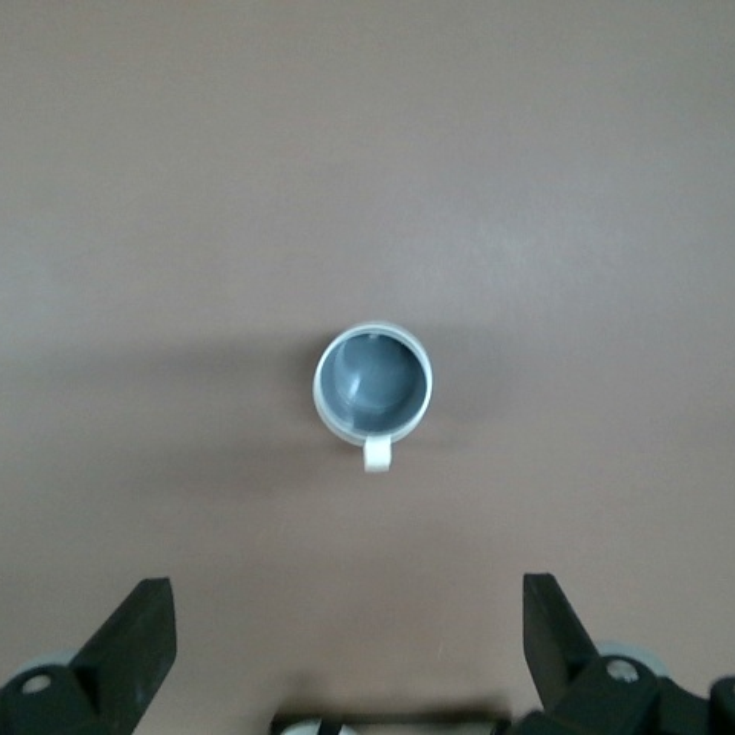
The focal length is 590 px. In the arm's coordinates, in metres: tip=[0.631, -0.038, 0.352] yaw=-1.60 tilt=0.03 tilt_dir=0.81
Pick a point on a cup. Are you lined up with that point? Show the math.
Cup: pixel (374, 382)
Where the gripper would land: (380, 406)
Gap right in the image ≈ -0.006 m
Gap up in the image ≈ 0.019 m
Image right, in the arm's axes = (cos(yaw), sin(yaw)) = (cos(-1.60), sin(-1.60)) = (-0.029, -1.000)
Image up, in the arm's axes = (-sin(yaw), cos(yaw)) = (1.000, -0.029)
Move = gap right * image right + gap up * image up = -0.006 * (-0.029, -1.000) + 0.019 * (1.000, -0.029) = (0.019, 0.005) m
New position = tip + move = (0.631, -0.038) + (0.019, 0.005) = (0.650, -0.033) m
Distance to move = sqrt(0.019^2 + 0.005^2) = 0.01965 m
Lined up (within 0.02 m)? 0.01965 < 0.02, so yes
